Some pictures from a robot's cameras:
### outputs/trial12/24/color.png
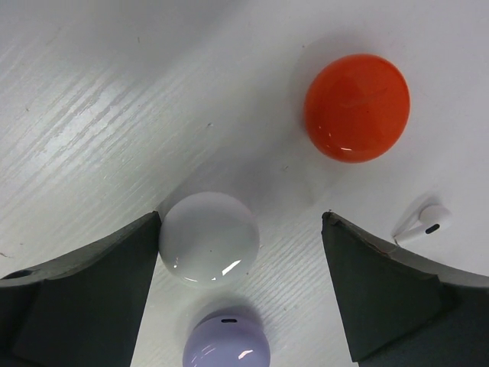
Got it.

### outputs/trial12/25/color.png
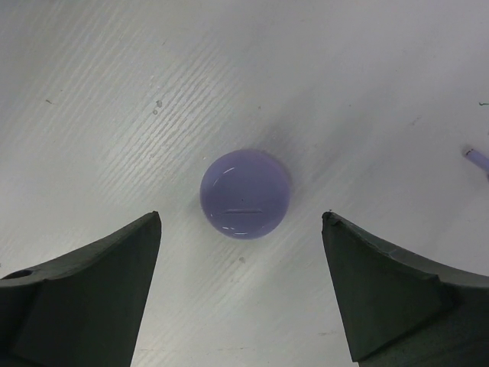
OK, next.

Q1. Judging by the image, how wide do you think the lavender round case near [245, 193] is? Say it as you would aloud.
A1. Five centimetres.

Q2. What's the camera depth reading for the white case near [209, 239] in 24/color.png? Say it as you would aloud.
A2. Fourteen centimetres.

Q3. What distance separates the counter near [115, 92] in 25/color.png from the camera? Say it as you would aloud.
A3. Seventeen centimetres.

